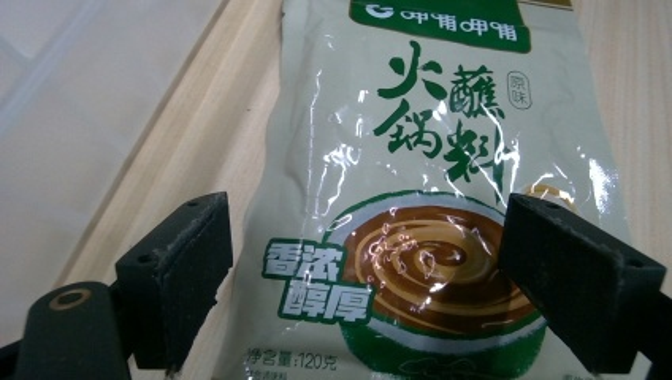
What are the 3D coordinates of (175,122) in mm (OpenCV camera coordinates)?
(-59, -25, 126)

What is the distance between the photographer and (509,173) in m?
0.115

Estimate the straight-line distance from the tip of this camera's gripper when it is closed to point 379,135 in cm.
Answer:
2.6

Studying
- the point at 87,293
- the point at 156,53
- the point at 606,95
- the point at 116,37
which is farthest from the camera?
the point at 606,95

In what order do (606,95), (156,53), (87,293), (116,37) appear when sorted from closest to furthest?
(87,293) < (116,37) < (156,53) < (606,95)

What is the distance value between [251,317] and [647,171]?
14.8 centimetres

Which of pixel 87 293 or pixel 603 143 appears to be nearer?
pixel 87 293

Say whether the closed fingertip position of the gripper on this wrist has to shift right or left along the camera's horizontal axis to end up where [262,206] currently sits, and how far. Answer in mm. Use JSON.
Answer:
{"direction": "left", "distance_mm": 33}

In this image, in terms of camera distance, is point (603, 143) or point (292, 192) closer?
point (292, 192)

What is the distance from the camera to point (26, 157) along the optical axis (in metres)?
0.075

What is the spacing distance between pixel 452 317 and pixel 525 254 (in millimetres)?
27

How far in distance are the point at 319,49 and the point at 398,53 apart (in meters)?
0.030

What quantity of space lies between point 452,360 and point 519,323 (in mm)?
22

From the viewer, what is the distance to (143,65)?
0.105 metres

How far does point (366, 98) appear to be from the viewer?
0.396 feet

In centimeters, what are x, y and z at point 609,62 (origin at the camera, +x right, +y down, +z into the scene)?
(11.6, -5.4, 14.5)

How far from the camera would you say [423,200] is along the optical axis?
0.352 feet

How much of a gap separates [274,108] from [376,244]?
0.214ft

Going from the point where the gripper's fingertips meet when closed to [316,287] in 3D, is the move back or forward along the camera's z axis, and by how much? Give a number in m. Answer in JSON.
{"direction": "back", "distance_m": 0.018}

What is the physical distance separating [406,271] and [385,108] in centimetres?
5.6

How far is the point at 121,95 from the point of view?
10.0cm

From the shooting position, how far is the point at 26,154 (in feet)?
0.244

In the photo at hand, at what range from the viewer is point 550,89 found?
133 mm

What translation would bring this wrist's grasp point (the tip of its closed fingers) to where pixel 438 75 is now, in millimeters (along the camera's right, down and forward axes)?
(28, -50, 14)

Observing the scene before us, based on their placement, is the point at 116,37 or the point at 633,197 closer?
the point at 116,37

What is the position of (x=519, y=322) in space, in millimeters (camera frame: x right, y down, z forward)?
(52, 37, 97)

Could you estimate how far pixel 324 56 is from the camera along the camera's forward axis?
0.127 m
